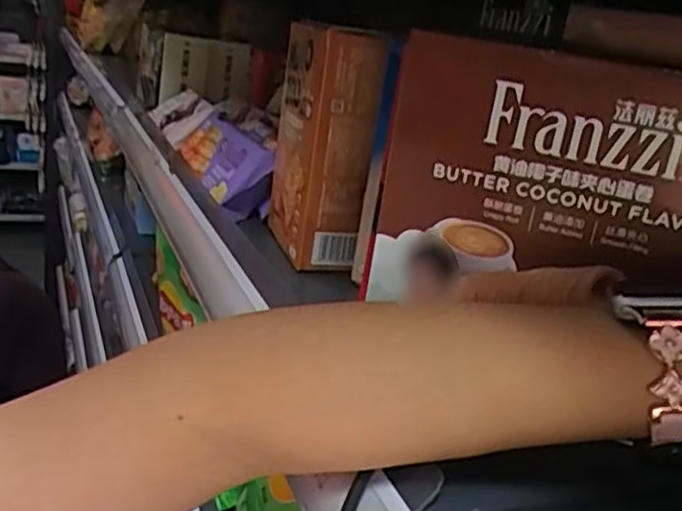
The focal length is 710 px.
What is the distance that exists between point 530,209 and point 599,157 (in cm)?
3.4

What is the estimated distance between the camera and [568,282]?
0.296 m

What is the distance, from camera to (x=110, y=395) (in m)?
0.261

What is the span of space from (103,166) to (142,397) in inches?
50.22

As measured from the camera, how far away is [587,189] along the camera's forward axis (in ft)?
0.937

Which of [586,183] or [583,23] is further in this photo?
[583,23]

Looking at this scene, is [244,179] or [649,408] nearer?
[649,408]

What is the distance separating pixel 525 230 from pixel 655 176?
5.3 cm

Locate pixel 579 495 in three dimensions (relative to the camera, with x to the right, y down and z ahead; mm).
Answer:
(90, 90, 269)

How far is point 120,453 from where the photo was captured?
242mm

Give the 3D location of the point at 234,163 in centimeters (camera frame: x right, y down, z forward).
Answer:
(-8.2, -7.1, 55.5)

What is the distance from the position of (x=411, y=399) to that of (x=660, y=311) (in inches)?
3.27

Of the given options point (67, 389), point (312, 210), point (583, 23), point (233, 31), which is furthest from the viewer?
point (233, 31)

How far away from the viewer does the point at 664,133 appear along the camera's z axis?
27.1 centimetres

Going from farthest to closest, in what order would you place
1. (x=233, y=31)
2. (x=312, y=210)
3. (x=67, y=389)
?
(x=233, y=31) → (x=312, y=210) → (x=67, y=389)

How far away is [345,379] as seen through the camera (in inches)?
9.45

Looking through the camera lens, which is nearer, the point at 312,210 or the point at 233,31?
the point at 312,210

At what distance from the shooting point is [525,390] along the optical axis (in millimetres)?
233

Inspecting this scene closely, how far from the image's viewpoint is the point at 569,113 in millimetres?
280

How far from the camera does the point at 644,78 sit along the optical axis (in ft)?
0.885

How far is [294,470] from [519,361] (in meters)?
0.093

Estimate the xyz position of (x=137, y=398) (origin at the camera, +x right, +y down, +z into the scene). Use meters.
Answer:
(-0.073, 0.052, 0.258)

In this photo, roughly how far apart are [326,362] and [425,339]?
0.035m
